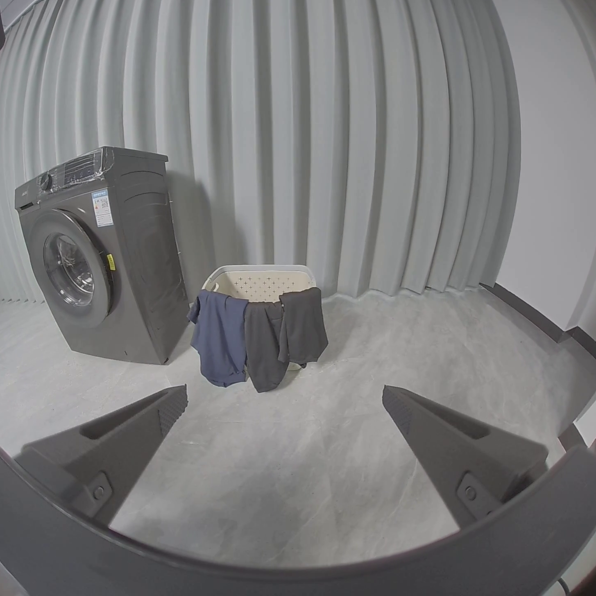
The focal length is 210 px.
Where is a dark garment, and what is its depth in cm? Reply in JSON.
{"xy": [302, 337], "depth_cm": 65.2}
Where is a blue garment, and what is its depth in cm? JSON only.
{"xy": [217, 315], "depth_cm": 66.1}
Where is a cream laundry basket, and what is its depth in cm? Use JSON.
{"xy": [252, 282], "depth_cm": 90.6}
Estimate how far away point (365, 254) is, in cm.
117.1
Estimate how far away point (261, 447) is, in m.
0.529
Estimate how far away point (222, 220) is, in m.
1.074
